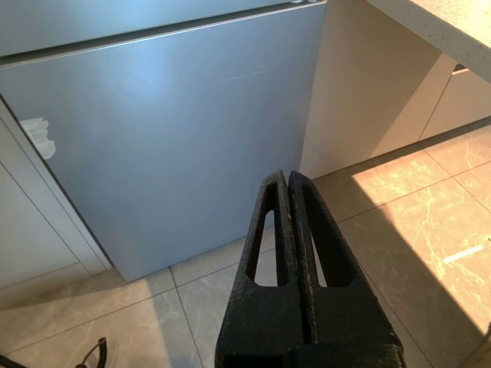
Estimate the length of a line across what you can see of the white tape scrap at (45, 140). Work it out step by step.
Real size ≈ 7.9 cm
Opposite edges: (31, 119), (54, 153)
Size in pixels = √((54 − 31)² + (153 − 119)²) = 41 px
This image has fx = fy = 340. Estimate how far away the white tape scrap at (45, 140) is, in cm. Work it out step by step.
Depth = focal length × real size / size in pixels = 340 × 7.9 / 41 = 65.5 cm
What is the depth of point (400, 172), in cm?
146.3
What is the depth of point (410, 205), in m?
1.364
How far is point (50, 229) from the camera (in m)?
0.930
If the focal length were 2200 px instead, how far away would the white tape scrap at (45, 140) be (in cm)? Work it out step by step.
Depth = focal length × real size / size in pixels = 2200 × 7.9 / 41 = 423.9 cm
